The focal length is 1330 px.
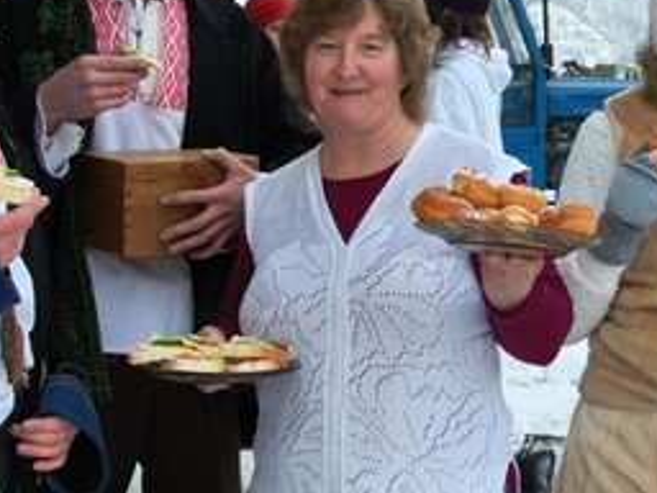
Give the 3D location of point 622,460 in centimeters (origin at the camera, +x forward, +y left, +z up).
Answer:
(254, -57, -42)

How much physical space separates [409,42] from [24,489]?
995 millimetres

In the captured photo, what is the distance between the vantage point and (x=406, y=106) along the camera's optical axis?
234 centimetres

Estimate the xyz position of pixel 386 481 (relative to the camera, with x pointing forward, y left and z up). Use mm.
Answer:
(2216, -97, -392)

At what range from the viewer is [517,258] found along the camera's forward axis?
2074mm

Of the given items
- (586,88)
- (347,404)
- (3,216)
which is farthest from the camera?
(586,88)

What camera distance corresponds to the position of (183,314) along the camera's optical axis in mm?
2863

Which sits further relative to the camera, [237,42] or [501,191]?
[237,42]

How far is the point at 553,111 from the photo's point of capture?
47.3 feet

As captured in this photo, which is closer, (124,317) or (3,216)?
(3,216)

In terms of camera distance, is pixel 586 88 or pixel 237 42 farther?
pixel 586 88

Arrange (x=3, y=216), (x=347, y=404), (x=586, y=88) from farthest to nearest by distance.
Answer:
1. (x=586, y=88)
2. (x=347, y=404)
3. (x=3, y=216)

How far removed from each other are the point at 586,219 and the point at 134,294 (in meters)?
1.11

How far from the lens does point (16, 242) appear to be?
1.94 meters

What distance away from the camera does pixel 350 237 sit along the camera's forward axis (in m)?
2.29

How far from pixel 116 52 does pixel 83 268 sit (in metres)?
0.43

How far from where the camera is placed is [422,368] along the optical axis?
2.21 m

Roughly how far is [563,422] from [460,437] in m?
4.77

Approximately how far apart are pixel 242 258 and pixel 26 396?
0.48 metres

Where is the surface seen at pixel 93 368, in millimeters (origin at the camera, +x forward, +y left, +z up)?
(2637, 451, -237)

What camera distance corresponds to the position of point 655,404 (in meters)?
2.53

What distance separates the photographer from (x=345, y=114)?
7.40 ft

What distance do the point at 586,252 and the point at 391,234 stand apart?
0.42 metres
